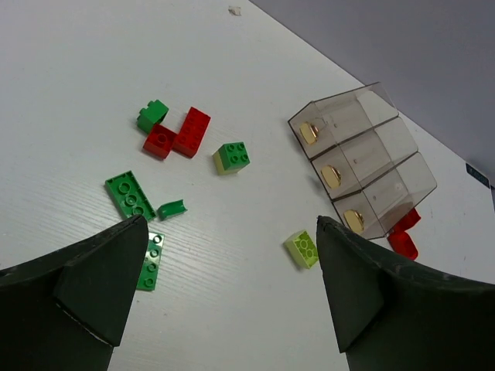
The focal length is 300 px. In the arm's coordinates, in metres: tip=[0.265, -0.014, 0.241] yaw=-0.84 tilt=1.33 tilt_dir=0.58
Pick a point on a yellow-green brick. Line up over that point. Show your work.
Yellow-green brick: at (299, 243)
Going straight down, the gripper lands at: (133, 274)
Offset right in the picture ≈ 0.217 m
Offset up in the picture ≈ 0.054 m
Picture right, in the arm's axes = (cos(yaw), sin(yaw)) = (cos(-0.84), sin(-0.84)) = (0.667, -0.745)
Picture up, in the arm's axes = (-sin(yaw), cos(yaw)) = (0.745, 0.667)
Move = offset right × picture right + offset up × picture up = 0.217 × (0.667, -0.745) + 0.054 × (0.745, 0.667) = (0.185, -0.126) m
New position = tip + move = (0.265, -0.014) + (0.185, -0.126) = (0.450, -0.140) m
Distance to move = √(0.185² + (-0.126)²) = 0.224 m
Already lined up (within 0.02 m)? 0.224 ≥ 0.02, so no
